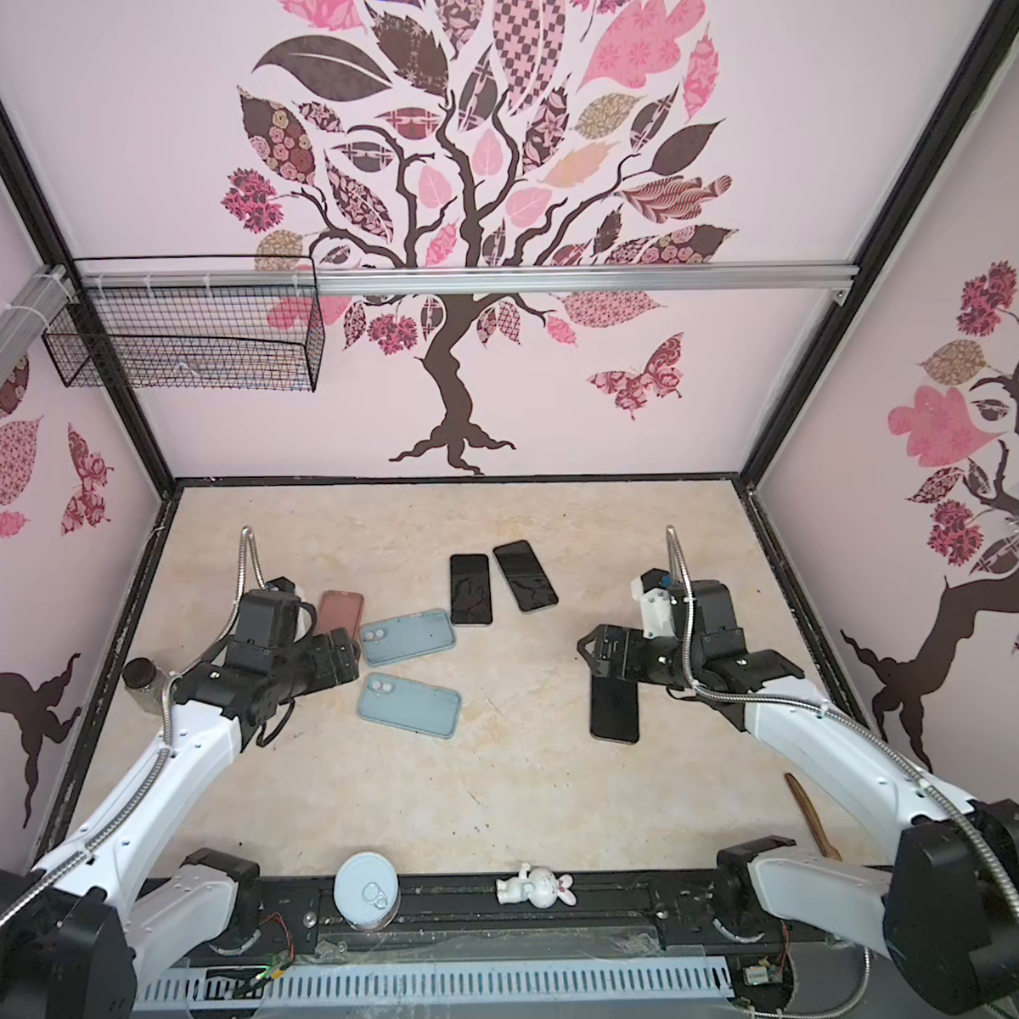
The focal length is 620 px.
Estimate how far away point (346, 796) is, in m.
0.856
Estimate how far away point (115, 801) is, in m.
0.468
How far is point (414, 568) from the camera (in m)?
1.100
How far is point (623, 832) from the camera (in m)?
0.824
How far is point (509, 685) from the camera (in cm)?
94.5
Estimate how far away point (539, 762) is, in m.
0.882
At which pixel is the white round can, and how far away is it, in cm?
(367, 893), 72.1 cm
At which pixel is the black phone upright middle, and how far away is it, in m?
(469, 574), 1.092 m
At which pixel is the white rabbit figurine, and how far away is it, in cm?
(537, 886), 74.6 cm
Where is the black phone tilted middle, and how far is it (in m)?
(522, 570), 1.083 m
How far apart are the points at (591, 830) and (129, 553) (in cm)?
90.3
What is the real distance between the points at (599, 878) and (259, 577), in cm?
56.9
